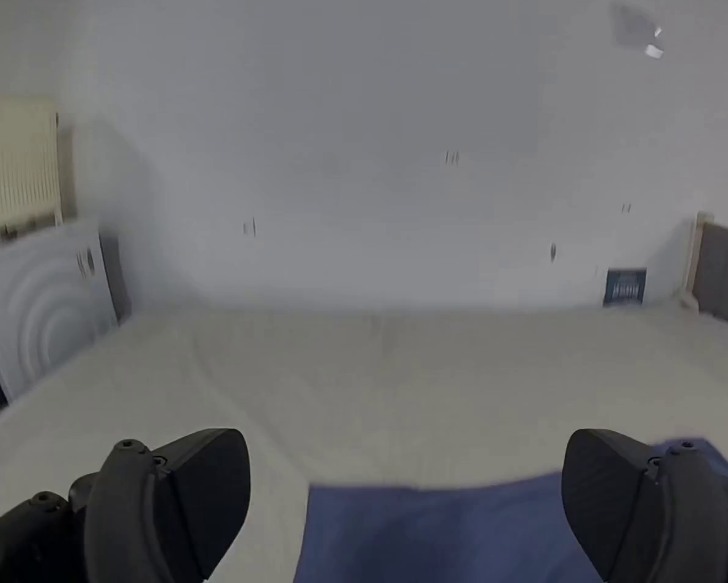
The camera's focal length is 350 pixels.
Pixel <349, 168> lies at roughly 39.3 inches from the camera.
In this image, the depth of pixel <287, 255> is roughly 43.8 inches.
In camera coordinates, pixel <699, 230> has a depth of 32.4 inches.
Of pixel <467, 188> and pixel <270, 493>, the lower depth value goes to pixel <270, 493>.
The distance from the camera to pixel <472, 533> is 14.2 inches.
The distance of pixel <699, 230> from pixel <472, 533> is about 49.2 inches.
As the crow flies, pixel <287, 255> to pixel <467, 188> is 23.7 inches.
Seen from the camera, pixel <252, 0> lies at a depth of 32.8 inches.
